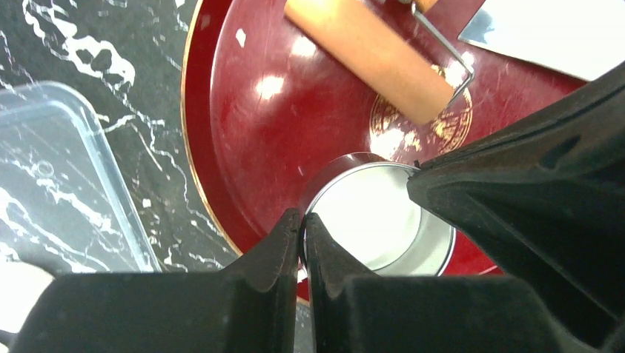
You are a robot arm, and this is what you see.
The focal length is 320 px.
Q: Verify: the spot at (565, 89) has smaller depth from the camera than the spot at (322, 261).
A: no
Q: What depth does the camera see the spot at (290, 34) at?
A: ~0.196 m
Q: Estimate how far from the lens the spot at (119, 138) is.
A: ~0.212 m
Q: Identify whichever of the spot at (471, 32) and the spot at (200, 209) lies farther from the camera.
A: the spot at (200, 209)
Q: What's the distance to the spot at (125, 104) from the camera position?
A: ~0.205 m
Q: How far would I have to move to get from the spot at (290, 34) to the spot at (471, 32) in a straight line?
A: ~0.112 m
